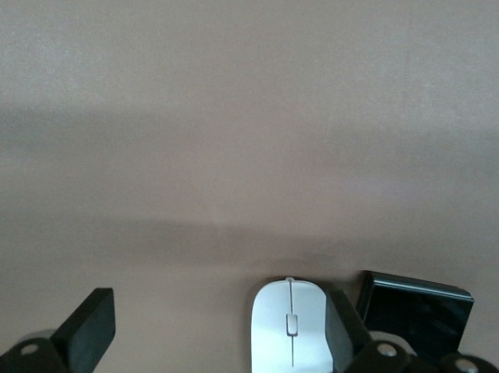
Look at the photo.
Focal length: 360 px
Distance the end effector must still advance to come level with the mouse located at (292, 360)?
About 0.075 m
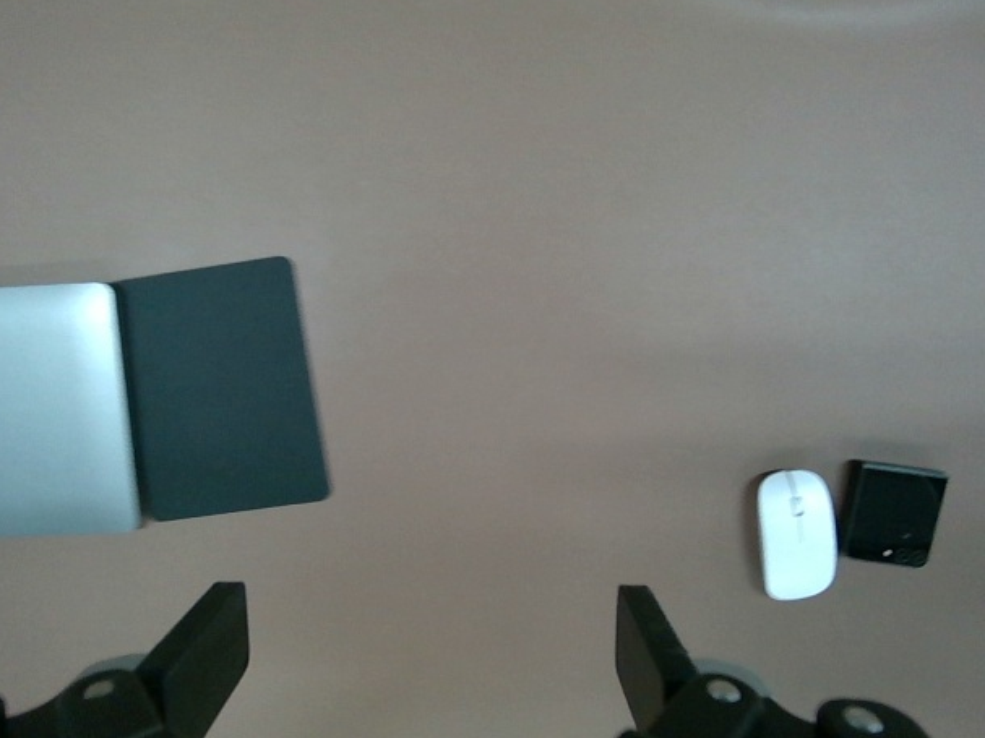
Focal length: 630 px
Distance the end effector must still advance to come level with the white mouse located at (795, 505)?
About 0.343 m
